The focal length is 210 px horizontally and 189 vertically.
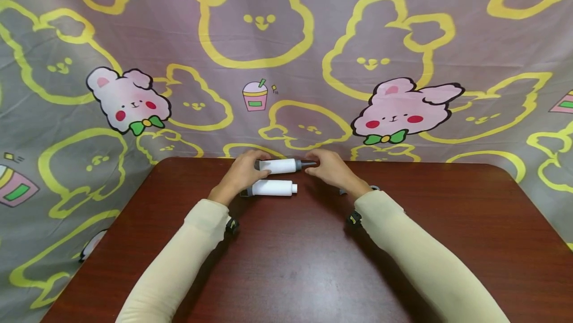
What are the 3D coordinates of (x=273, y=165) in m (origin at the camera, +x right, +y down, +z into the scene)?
(-0.037, 0.013, 0.572)

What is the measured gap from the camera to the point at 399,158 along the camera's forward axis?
58.7cm

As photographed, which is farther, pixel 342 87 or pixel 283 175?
pixel 283 175

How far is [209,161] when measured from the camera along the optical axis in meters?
0.65

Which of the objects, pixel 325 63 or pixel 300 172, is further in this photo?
pixel 300 172

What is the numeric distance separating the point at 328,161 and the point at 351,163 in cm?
21.6

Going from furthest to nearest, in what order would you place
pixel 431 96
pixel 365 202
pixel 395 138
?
pixel 395 138 > pixel 431 96 > pixel 365 202

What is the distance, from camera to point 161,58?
417 millimetres

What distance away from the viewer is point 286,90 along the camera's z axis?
1.469ft

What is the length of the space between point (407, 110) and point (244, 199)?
0.44 meters

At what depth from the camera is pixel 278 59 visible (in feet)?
1.30

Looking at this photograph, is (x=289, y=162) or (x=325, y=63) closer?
(x=325, y=63)

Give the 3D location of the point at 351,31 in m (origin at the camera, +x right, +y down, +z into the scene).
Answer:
(0.104, -0.228, 0.335)

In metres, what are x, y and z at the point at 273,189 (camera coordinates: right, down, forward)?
(-0.034, 0.076, 0.524)

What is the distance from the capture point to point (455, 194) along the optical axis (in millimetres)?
516

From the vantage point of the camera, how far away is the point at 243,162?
0.46m

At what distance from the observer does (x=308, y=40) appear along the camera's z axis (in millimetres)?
346

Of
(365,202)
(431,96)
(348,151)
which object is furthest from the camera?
(348,151)

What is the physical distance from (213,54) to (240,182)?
0.27 metres

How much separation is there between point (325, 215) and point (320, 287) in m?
0.17

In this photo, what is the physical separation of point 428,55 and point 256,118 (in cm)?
35.9

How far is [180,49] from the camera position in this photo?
1.285 ft

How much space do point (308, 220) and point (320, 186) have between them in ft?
0.38
